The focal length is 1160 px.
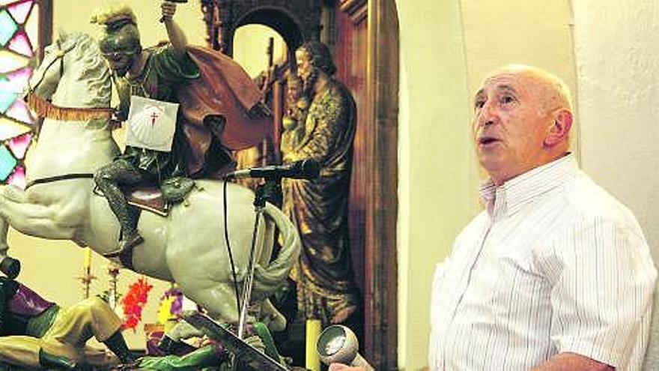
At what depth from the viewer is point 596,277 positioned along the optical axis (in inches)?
85.5

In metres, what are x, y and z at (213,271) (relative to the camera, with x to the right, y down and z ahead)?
(-0.55, 0.41, 5.49)

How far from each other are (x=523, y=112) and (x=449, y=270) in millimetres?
401

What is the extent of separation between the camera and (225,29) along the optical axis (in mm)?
7277

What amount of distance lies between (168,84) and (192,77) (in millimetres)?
121

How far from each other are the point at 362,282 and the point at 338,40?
5.09 feet

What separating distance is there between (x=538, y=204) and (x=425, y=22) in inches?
135

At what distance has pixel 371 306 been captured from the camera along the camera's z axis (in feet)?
20.3

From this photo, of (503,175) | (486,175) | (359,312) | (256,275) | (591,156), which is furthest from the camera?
(359,312)

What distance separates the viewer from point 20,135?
34.7ft

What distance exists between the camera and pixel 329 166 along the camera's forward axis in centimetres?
672

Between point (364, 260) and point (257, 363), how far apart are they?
14.1 feet

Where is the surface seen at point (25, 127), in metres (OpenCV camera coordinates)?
(-2.77, -0.53, 10.60)

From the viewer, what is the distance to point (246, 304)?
3340 millimetres

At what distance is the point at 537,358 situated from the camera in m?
2.28

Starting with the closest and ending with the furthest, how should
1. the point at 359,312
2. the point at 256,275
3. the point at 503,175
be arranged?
the point at 503,175
the point at 256,275
the point at 359,312

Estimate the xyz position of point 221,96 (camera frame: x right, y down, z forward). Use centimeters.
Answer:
(-53, -43, 565)

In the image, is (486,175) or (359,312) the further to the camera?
(359,312)

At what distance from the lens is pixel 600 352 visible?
2.13 meters

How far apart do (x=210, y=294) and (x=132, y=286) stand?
1873 mm

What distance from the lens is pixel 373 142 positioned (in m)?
6.17

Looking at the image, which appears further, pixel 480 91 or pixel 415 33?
pixel 415 33

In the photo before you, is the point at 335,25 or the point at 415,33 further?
the point at 335,25
